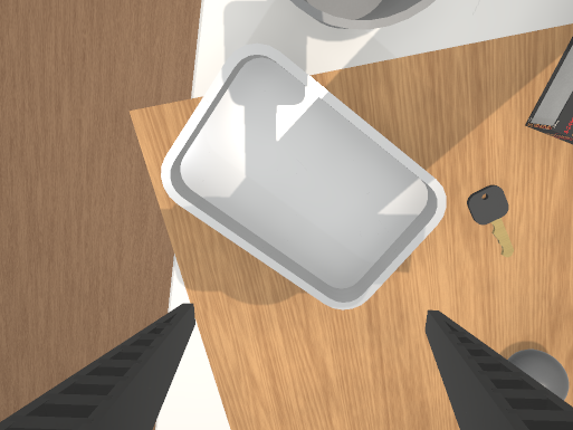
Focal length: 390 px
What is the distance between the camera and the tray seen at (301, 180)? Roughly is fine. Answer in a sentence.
It's roughly 10 inches from the lens.
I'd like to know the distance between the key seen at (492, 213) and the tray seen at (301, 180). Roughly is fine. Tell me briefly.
roughly 5 inches
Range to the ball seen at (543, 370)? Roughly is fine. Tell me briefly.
10 inches.
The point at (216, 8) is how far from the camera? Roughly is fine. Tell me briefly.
Around 9 inches.
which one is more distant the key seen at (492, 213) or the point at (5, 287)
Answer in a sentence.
The point at (5, 287), it's more distant.
